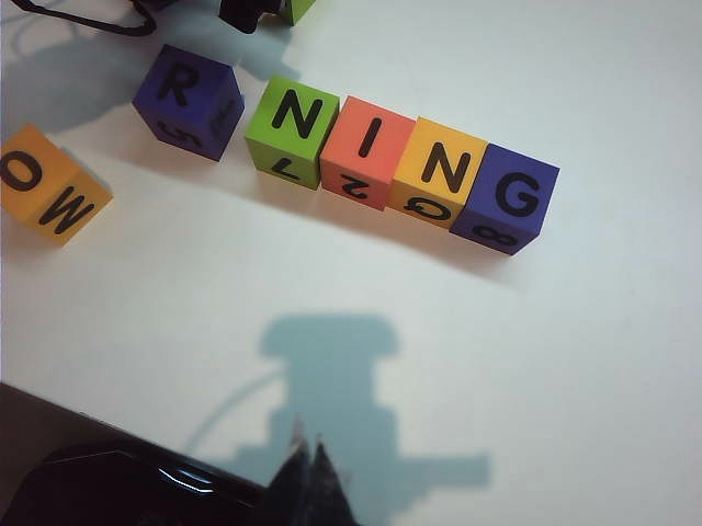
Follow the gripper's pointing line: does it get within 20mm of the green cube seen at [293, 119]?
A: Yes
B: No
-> B: No
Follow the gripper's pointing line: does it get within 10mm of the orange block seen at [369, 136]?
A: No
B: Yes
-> A: No
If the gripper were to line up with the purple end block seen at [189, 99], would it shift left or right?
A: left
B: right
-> A: left
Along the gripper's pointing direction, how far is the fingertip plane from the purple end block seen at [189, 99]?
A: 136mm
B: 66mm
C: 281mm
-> C: 281mm
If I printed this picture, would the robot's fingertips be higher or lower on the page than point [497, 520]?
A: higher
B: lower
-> A: higher
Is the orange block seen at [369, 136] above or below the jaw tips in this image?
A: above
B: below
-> A: above
